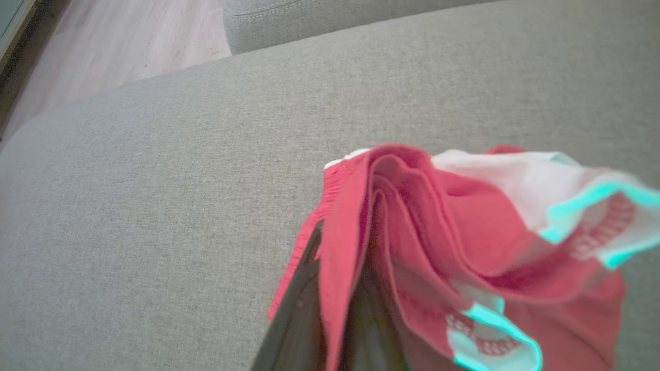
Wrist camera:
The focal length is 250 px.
> From the camera's point of view, is the point at 166,38 more than 60 in away?
No
> What's the camera's distance to the point at 144,154? Tell me briefly.
Looks like 9.5 in.
> Tell me the distance from the viewpoint to the point at 165,168. Tell me briefly.
8.8 in or so.
> does the camera sit more than 10 in from the point at 598,101
No
> For this image, determine the depth of the point at 251,103. Answer in a sentence.
The depth is 8.6 in.
> What's the camera's distance to the point at 99,78? Answer in a sentence.
Its depth is about 45.4 in.
